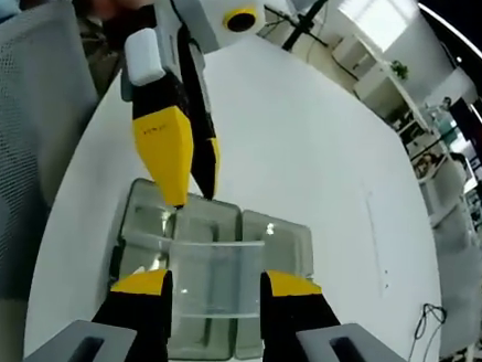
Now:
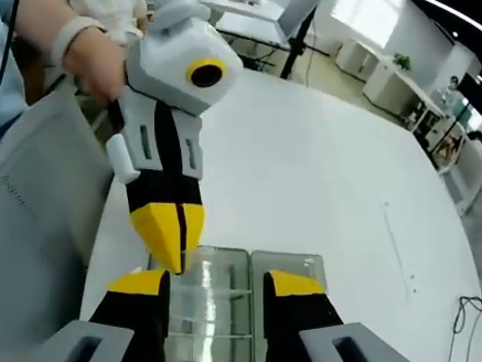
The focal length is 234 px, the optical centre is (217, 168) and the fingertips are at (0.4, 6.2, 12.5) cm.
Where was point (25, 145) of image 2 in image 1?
[10, 51]
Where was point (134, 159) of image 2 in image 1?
[163, 56]
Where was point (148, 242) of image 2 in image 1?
[147, 161]
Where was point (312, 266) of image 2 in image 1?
[300, 236]
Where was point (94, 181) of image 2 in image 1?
[73, 112]
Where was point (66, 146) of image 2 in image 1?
[56, 63]
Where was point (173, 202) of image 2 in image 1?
[189, 121]
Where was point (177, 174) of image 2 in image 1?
[193, 95]
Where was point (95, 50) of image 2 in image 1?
out of view
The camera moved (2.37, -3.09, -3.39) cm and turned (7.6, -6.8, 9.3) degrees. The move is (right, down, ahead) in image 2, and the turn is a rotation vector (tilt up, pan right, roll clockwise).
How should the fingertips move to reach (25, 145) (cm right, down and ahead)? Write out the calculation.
Match in image 1: (10, 51)
Lens distortion: too large to triangulate
Depth by eye ~ 19.4 cm
Right of the camera ~ -21.2 cm
Down from the camera ~ -2.6 cm
Offset = (right, down, depth) - fingertips = (-21.2, -2.6, 19.4) - (0.4, 6.2, 12.5) = (-21.6, -8.8, 6.9) cm
Between the fingers? no
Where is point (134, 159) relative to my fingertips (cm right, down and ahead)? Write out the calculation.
Match in image 1: (163, 56)
Lens distortion: too large to triangulate
Depth by eye ~ 13.7 cm
Right of the camera ~ -5.1 cm
Down from the camera ~ -0.5 cm
Offset = (right, down, depth) - fingertips = (-5.1, -0.5, 13.7) - (0.4, 6.2, 12.5) = (-5.5, -6.7, 1.2) cm
Between the fingers? no
